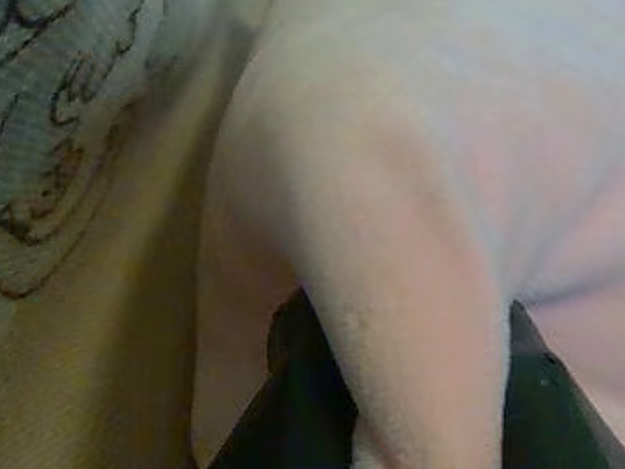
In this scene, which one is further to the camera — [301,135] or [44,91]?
[44,91]

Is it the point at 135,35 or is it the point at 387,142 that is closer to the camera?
the point at 387,142

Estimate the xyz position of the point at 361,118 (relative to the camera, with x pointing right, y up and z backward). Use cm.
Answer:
(0.5, 1.2, -7.6)

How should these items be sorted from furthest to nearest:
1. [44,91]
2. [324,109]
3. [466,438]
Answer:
[44,91]
[324,109]
[466,438]

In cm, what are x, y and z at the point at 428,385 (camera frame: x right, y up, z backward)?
(1.0, -1.3, -6.1)

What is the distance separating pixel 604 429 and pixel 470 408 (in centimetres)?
1.4

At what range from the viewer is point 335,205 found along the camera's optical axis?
6.9cm

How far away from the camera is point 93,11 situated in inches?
4.21

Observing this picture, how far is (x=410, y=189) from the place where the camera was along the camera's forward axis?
0.227 ft

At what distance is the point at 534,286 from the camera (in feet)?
0.31

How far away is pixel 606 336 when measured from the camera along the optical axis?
10.1 cm

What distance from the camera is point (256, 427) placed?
0.202 ft

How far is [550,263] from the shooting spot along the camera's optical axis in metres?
0.09

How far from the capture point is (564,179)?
3.71 inches

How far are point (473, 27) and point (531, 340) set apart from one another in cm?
5.9

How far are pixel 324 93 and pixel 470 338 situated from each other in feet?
0.12

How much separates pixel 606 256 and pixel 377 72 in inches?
1.72

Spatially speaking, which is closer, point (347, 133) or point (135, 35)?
point (347, 133)

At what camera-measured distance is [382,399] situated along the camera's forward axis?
0.205ft

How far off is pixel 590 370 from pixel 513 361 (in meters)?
0.04

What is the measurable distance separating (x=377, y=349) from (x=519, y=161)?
3.6cm

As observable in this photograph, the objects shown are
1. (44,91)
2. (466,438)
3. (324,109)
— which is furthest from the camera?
(44,91)

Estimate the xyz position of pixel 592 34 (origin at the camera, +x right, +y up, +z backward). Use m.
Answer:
(0.049, 0.035, -0.124)
